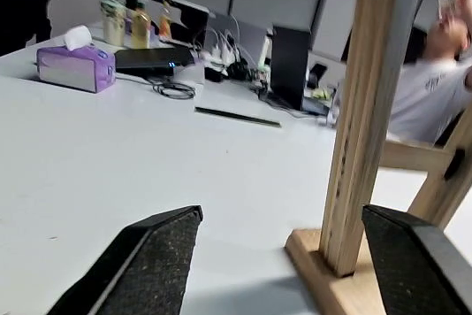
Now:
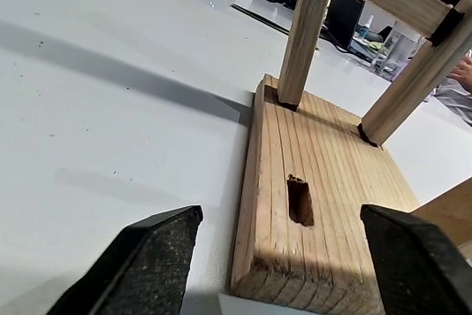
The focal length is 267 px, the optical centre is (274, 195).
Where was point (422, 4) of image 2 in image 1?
[418, 162]
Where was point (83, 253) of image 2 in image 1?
out of view
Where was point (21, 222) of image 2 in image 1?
out of view
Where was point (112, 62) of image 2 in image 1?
hidden
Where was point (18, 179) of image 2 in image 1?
out of view
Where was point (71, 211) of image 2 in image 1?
out of view
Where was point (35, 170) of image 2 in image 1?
out of view
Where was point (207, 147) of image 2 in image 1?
out of view
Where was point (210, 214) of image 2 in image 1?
out of view
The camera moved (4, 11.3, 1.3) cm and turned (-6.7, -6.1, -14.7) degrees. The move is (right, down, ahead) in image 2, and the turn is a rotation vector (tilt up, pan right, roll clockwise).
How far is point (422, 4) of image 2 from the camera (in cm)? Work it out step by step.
Match in image 1: (418, 162)
Lens distortion: small
With the camera's turn undone = (418, 162) rotated by (6.7, 6.1, 14.7) degrees = (467, 172)
Shift in y = 172 - 4 = 168 px
Pixels from centre = 172 - 195 = -23 px
Depth = (focal length * move down - pixels from centre * move ahead) / shift = (267 * 11.3 - (-23) * 1.3) / 168 = (3017.1 - (-29.9)) / 168 = 3047 / 168 = 18.1 cm
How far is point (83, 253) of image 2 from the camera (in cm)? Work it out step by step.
Match in image 1: out of view, so can't triangulate
Estimated depth: about 9.6 cm
